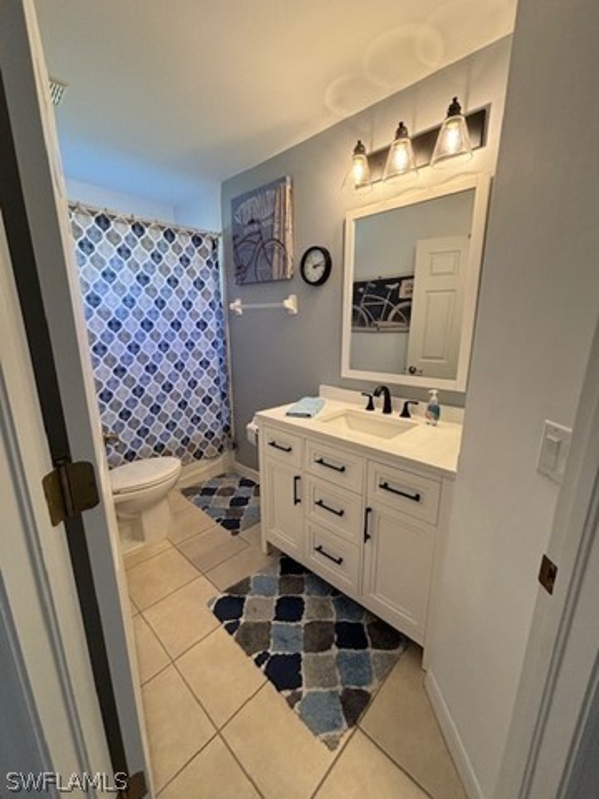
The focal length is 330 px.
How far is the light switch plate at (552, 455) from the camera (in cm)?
69.2
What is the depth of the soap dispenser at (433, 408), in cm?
159.2
